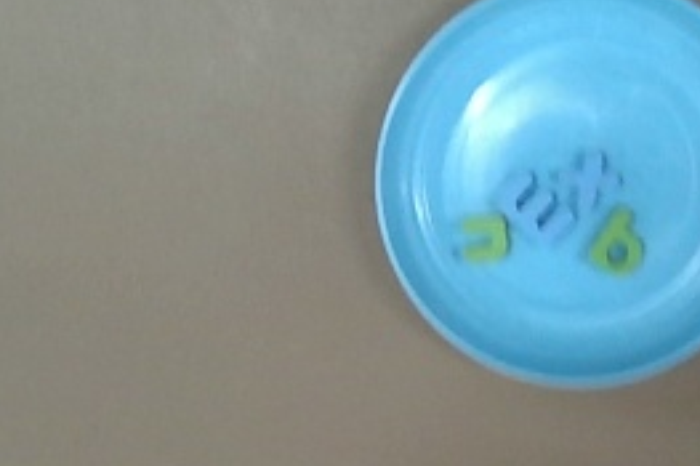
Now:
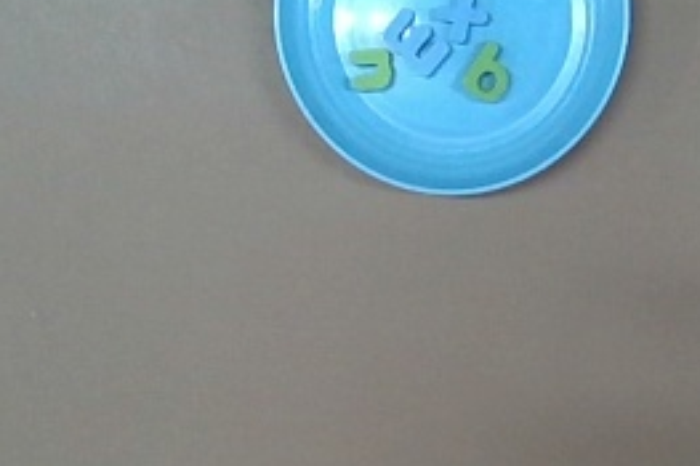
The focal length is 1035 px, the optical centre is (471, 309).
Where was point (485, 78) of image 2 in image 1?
[615, 249]
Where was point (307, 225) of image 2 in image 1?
[404, 402]
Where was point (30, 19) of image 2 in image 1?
[103, 170]
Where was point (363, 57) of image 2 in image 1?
[475, 222]
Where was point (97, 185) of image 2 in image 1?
[172, 351]
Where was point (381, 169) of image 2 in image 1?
[492, 350]
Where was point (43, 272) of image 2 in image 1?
[113, 442]
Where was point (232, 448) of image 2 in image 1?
out of view
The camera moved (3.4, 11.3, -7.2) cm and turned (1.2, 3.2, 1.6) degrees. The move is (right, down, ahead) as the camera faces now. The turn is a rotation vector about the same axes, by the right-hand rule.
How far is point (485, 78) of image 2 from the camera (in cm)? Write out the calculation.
Match in image 1: (615, 249)
Lens distortion: small
Corrected for the turn = (615, 249) rotated by (-1.2, -3.2, -1.6) degrees = (555, 268)
Shift in y = 268 - 78 = 190 px
Pixels from centre = 268 - 309 = -41 px
Depth = (focal length × move down - pixels from centre × move ahead) / shift = (1035 × 11.3 - (-41) × (-7.2)) / 190 = (11695.5 - 295.2) / 190 = 11400.3 / 190 = 60.0 cm
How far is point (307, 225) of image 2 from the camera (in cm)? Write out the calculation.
Match in image 1: (404, 402)
Lens distortion: small
Corrected for the turn = (404, 402) rotated by (-1.2, -3.2, -1.6) degrees = (348, 427)
Shift in y = 427 - 225 = 202 px
Pixels from centre = 427 - 309 = 118 px
Depth = (focal length × move down - pixels from centre × move ahead) / shift = (1035 × 11.3 - 118 × (-7.2)) / 202 = (11695.5 - (-849.6)) / 202 = 12545.1 / 202 = 62.1 cm
